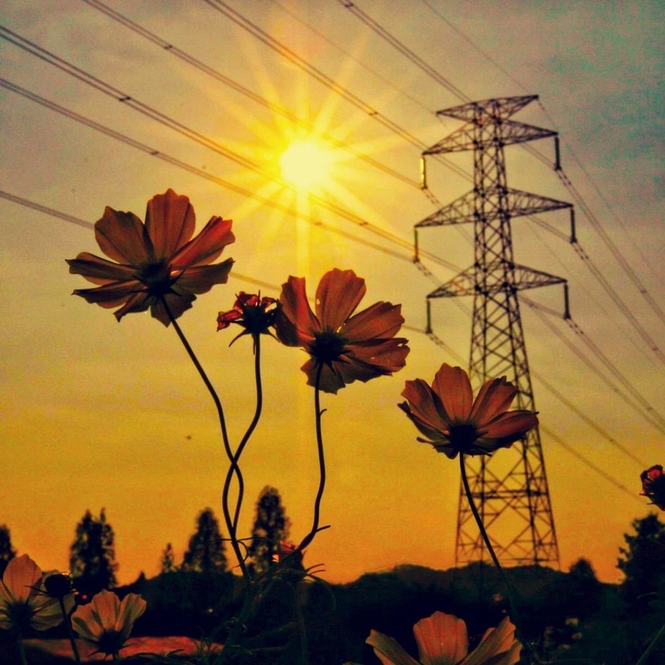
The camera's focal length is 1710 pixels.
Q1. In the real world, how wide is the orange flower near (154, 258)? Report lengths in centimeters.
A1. 7.5 cm

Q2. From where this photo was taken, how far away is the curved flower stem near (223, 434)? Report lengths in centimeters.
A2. 66.6 cm

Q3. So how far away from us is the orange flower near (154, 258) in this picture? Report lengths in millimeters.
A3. 749 mm

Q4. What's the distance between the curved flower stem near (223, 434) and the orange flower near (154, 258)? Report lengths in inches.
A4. 4.6 in

